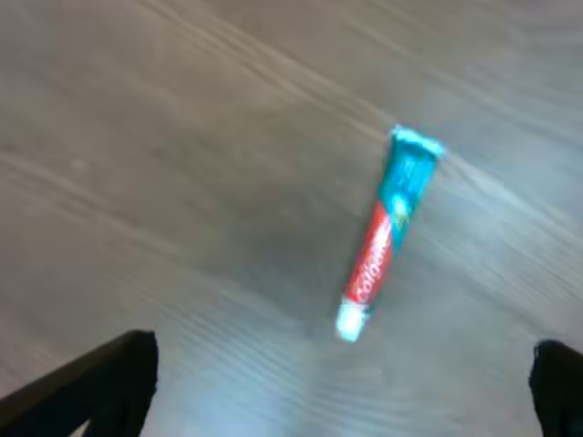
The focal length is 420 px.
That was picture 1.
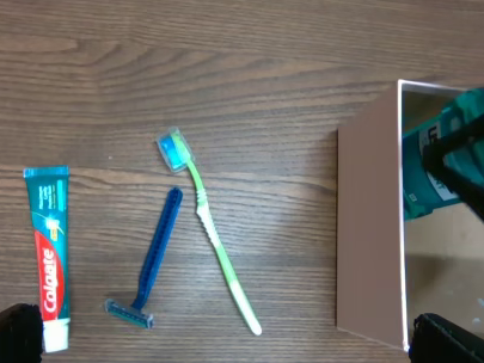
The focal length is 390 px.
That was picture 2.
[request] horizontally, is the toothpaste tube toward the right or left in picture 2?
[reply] Left
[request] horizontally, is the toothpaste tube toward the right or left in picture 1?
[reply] Right
